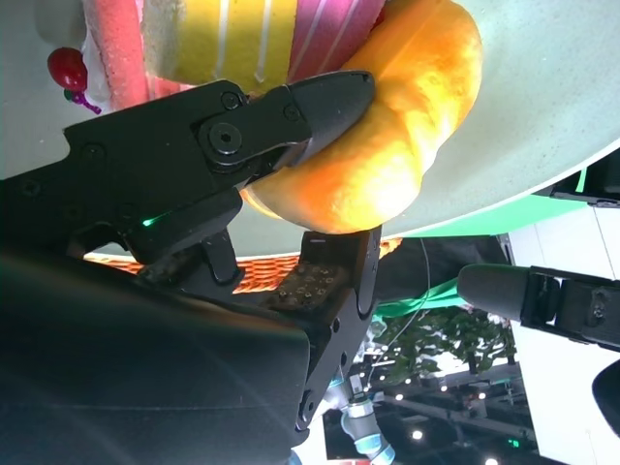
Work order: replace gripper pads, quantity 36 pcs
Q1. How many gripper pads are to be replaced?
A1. The work order lists 36 pcs.

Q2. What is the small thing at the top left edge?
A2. A shiny red cherry-like item

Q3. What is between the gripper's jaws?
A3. A puffy orange-yellow, bread-like item

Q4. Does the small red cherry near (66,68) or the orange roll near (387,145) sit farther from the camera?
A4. The small red cherry is further away.

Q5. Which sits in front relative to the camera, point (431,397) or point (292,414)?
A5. Closer: point (292,414)

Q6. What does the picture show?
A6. A black robot gripper closes on a puffy orange-yellow item by a pale round surface, with colorful striped items nearby and an indoor hall in the background.

